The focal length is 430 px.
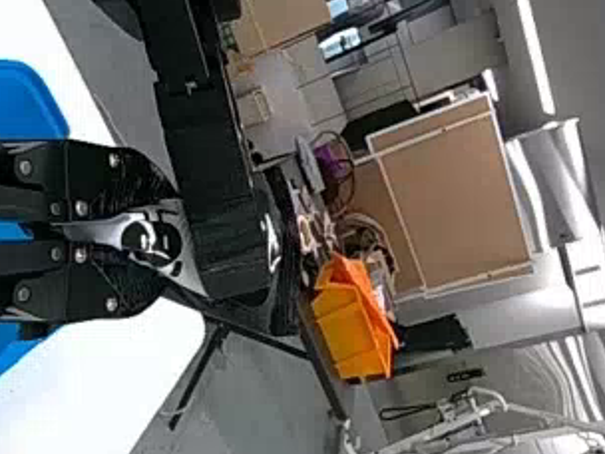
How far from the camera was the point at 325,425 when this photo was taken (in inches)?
109.94

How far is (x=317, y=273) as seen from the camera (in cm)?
128.0

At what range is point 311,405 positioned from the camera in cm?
270.3

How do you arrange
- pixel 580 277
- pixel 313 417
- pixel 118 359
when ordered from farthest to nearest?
pixel 580 277 > pixel 313 417 > pixel 118 359

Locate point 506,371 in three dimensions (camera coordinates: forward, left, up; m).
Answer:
(4.339, -2.056, -1.457)

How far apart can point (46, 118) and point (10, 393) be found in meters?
0.271

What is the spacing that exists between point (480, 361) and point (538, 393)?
0.621 meters

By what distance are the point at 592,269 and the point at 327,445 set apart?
2987 millimetres

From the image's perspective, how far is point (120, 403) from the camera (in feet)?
1.563

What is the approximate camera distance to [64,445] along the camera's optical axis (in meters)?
0.402

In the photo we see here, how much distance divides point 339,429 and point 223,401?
1.368m

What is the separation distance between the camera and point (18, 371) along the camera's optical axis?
1.269ft

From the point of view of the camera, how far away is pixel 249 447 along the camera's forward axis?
1983 millimetres

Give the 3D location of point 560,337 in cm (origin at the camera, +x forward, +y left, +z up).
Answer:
(421.1, -252.4, -108.3)

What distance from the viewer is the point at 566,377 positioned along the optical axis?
4.230m

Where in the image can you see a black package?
(156,237)

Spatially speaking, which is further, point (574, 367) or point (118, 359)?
point (574, 367)

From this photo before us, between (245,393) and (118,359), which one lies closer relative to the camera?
(118,359)
